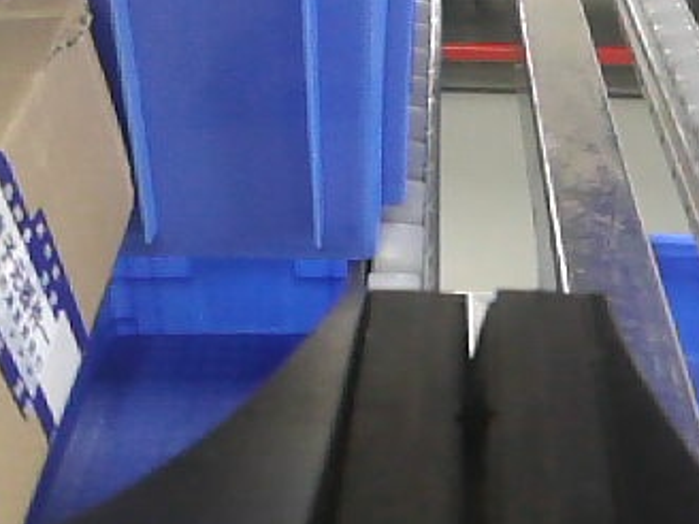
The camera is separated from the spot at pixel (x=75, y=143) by 352 mm.
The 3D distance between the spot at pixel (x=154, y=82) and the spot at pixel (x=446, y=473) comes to 308 mm.
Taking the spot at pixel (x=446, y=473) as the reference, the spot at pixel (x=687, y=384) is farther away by 239 mm.
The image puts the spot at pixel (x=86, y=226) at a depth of 365 mm.
